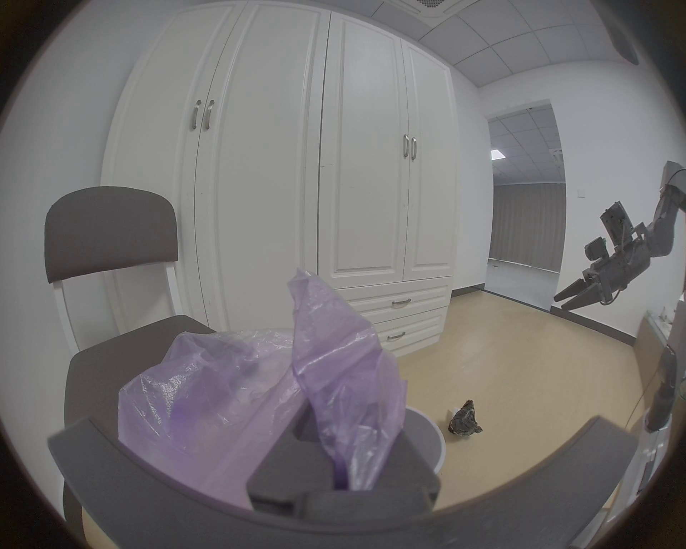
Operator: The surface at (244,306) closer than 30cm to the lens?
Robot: no
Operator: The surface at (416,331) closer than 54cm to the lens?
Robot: no
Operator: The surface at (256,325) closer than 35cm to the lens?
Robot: no
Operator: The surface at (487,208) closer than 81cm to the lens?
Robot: no
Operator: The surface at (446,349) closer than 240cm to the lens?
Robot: yes
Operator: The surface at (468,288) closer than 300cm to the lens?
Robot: yes
